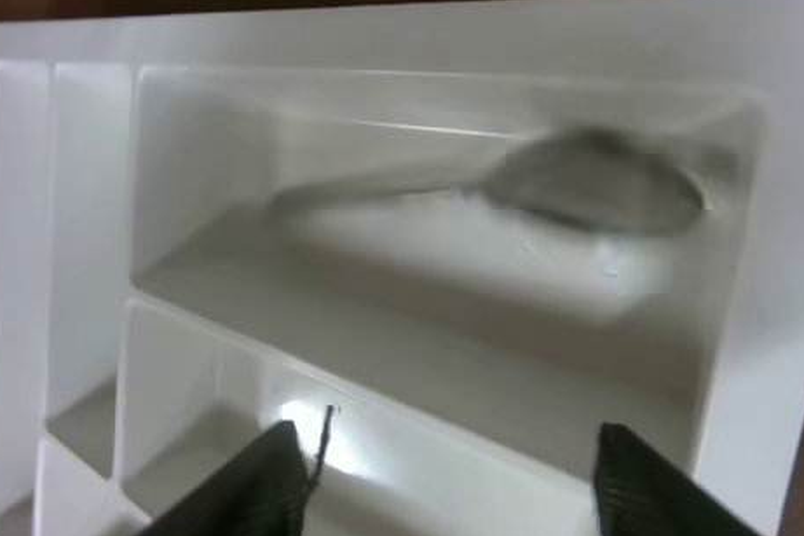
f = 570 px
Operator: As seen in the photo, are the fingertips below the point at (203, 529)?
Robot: no
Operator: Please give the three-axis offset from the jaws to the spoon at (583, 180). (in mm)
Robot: 45 mm right / 13 mm up / 105 mm forward
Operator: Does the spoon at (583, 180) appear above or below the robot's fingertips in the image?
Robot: above
